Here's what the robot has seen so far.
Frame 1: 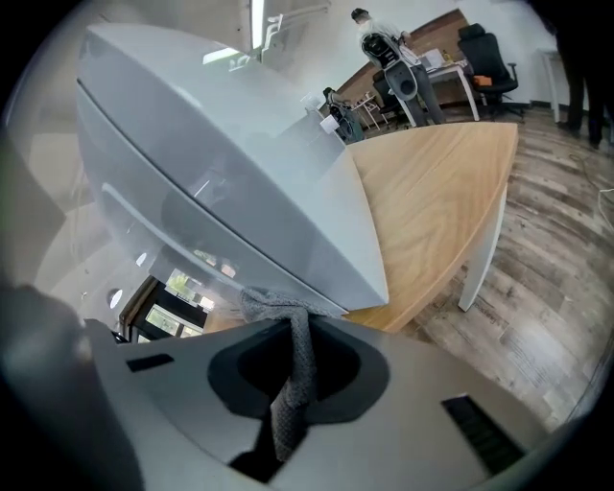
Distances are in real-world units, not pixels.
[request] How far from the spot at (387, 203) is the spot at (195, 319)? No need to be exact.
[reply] 716 millimeters
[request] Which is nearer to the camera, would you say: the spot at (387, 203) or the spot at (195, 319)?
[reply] the spot at (387, 203)
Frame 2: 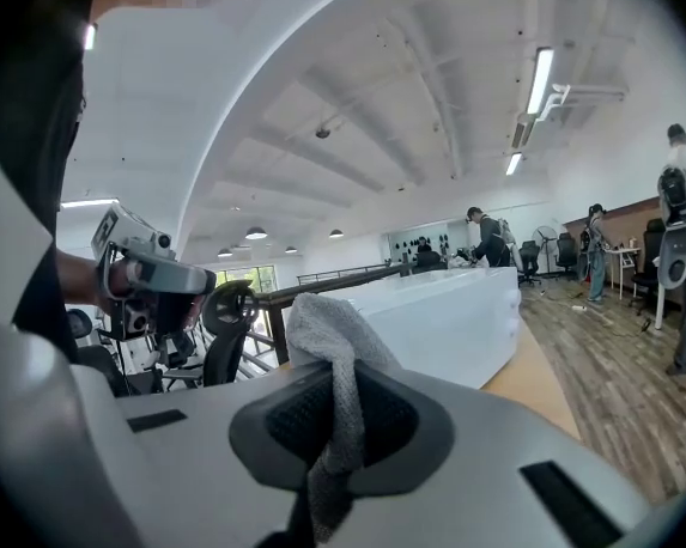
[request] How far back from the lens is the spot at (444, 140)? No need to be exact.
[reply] 2914 millimeters
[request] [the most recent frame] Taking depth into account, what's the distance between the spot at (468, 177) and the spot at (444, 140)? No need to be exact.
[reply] 2575 millimeters
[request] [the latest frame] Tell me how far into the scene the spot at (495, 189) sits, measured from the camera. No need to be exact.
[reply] 4121 millimeters
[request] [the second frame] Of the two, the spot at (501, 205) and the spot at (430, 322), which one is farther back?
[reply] the spot at (501, 205)
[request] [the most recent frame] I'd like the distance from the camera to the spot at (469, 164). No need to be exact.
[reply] 3919 millimeters
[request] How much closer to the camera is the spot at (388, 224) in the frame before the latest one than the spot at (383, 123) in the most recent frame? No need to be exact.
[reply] 2627 millimeters
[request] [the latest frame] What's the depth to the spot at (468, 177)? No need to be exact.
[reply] 4625 millimeters
